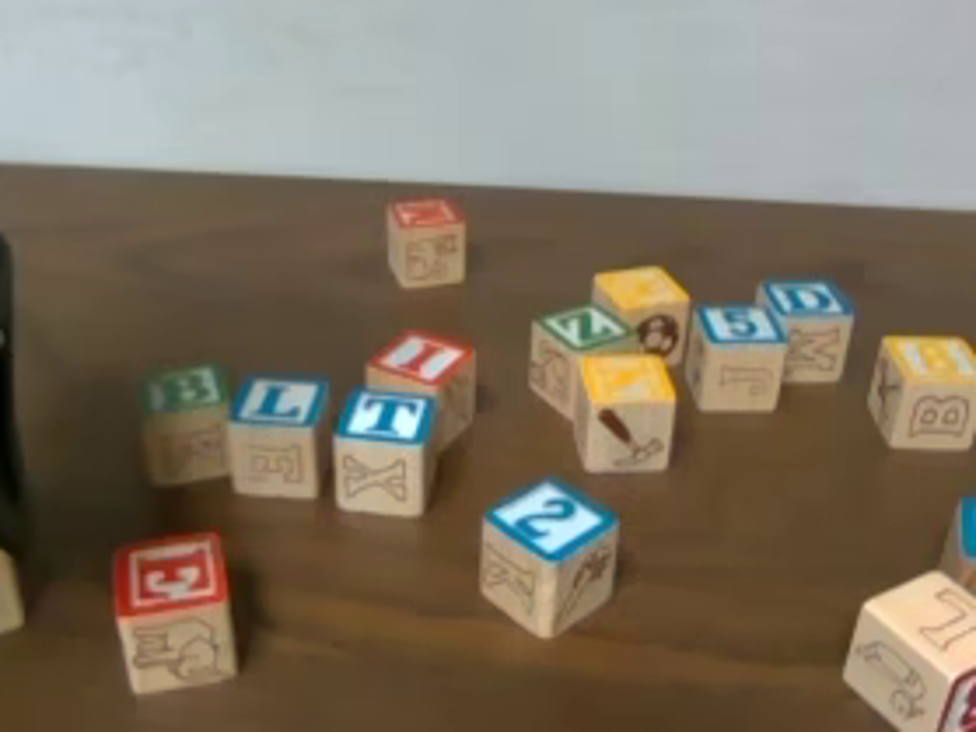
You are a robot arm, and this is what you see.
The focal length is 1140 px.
For a 9.7 cm opening, is the block at (550, 530) narrow enough?
Yep.
